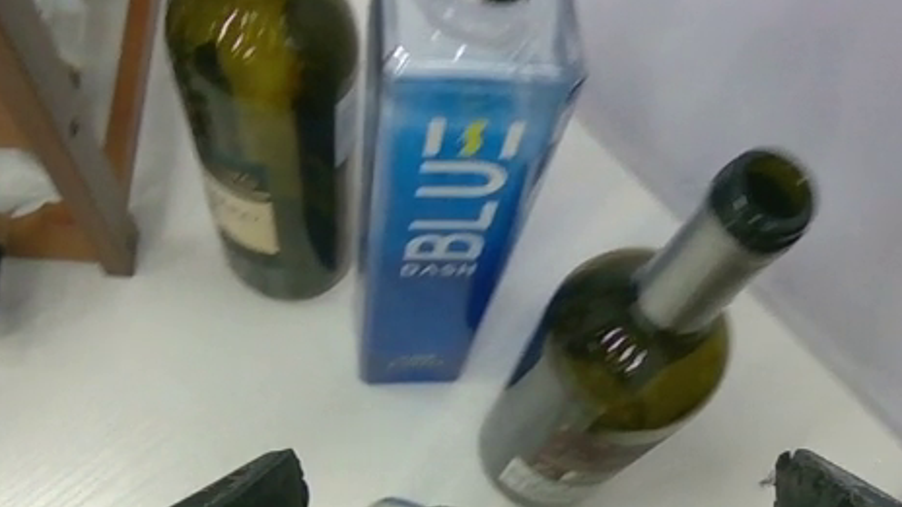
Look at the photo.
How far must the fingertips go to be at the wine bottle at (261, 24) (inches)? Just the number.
9.2
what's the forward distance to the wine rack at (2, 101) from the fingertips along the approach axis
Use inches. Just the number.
8.4
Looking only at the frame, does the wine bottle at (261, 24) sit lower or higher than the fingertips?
higher
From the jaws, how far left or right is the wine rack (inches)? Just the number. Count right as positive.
-8.5
